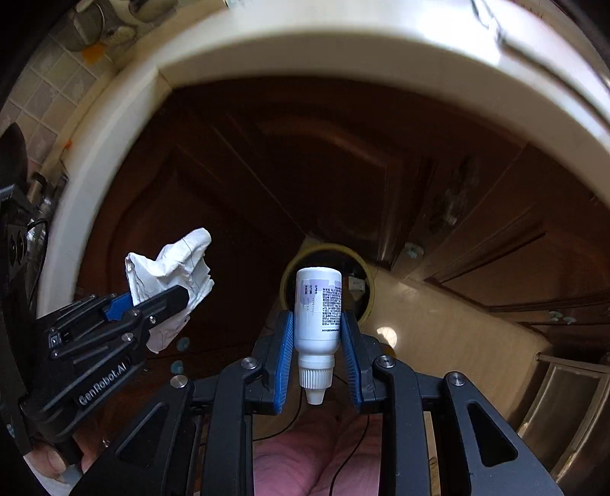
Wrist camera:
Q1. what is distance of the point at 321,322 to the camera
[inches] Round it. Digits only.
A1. 5

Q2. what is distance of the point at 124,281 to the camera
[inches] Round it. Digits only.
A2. 12

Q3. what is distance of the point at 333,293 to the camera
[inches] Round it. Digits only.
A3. 5

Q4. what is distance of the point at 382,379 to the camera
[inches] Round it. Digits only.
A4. 3

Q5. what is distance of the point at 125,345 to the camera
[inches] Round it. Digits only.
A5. 3

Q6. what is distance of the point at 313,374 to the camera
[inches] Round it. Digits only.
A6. 5

